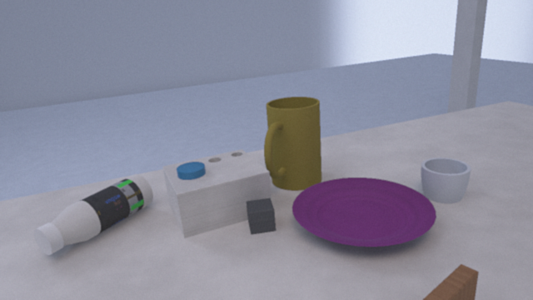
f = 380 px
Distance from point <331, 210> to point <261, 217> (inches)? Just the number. 3
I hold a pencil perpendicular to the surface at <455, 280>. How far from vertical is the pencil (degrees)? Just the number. 0
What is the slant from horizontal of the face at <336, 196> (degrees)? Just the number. 27
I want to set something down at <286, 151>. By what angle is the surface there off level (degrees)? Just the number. 90
